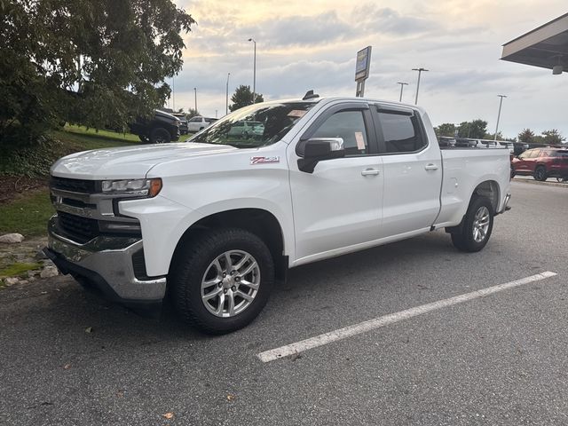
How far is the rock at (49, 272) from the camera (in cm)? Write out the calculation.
Edges: (39, 273), (58, 270)
True span ≈ 20.1 cm
Span in the image = √((58 − 39)² + (273 − 270)²) = 19 px
Focal length ≈ 450 px
Distance = focal length × true span / span in the image = 450 × 20.1 / 19 = 476.1 cm
